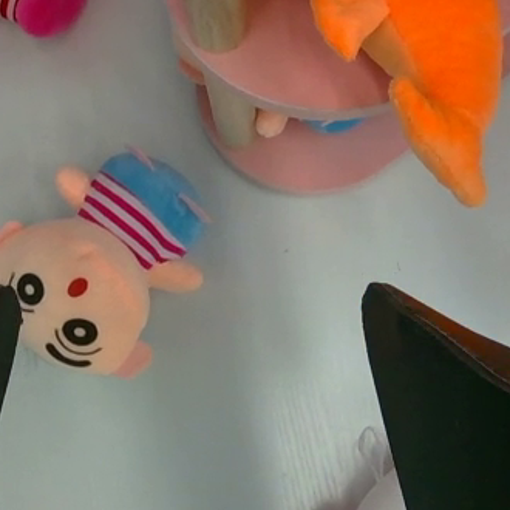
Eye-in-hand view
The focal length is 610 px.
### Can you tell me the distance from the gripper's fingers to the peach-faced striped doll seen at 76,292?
258 mm in a straight line.

